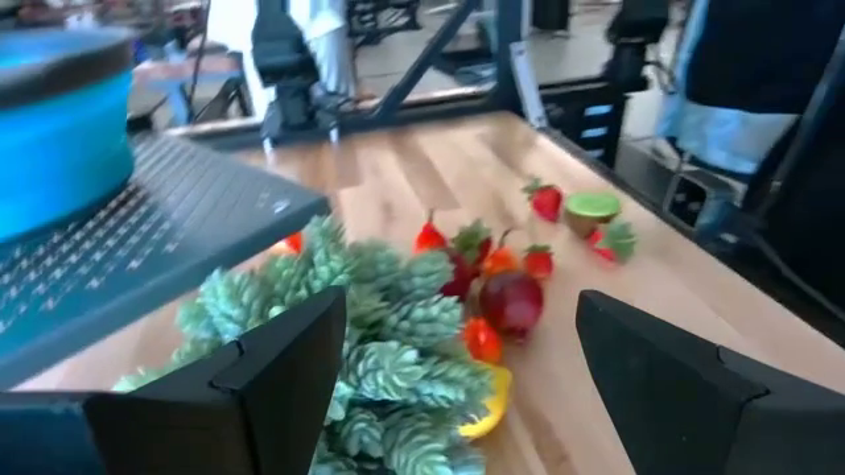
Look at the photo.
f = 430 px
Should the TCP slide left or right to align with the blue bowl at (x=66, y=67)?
It's left for the blue bowl at (x=66, y=67).
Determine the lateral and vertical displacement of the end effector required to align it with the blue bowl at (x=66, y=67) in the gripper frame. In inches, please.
The in-plane displacement from the gripper axis to the blue bowl at (x=66, y=67) amounts to 6.4 in left and 2.5 in up.
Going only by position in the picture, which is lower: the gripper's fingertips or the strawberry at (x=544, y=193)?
In the picture, the gripper's fingertips appear lower than the strawberry at (x=544, y=193).
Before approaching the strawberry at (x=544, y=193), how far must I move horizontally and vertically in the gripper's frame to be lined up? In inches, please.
It's 4.6 in right and 2.1 in down in the gripper's frame.
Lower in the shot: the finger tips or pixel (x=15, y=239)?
In the shot, the finger tips appear lower than pixel (x=15, y=239).
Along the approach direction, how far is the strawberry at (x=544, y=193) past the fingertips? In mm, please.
Close to 351 mm.
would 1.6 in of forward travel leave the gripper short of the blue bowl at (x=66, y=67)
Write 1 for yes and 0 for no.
1
